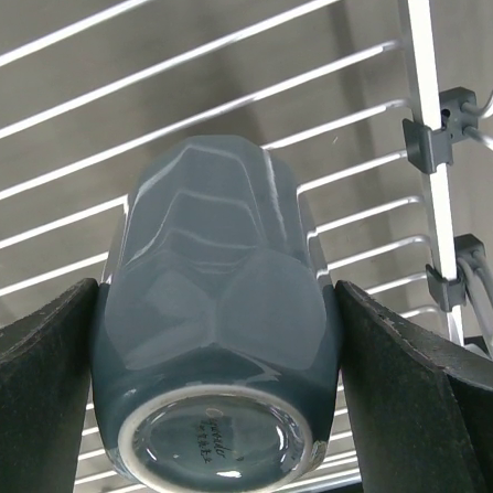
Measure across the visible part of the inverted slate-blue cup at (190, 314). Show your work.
True size: about 6.9 cm
Edge pixels: (97, 314), (340, 314)
Size in pixels = 340 - 97 = 243 px
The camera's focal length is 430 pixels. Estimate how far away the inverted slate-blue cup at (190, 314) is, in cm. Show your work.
Depth = focal length * true size / size in pixels = 430 * 6.9 / 243 = 12.2 cm
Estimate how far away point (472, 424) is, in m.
0.068
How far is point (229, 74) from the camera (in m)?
0.210
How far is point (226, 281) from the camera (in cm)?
11.4
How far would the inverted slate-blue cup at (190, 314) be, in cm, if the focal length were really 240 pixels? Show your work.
Depth = focal length * true size / size in pixels = 240 * 6.9 / 243 = 6.8 cm
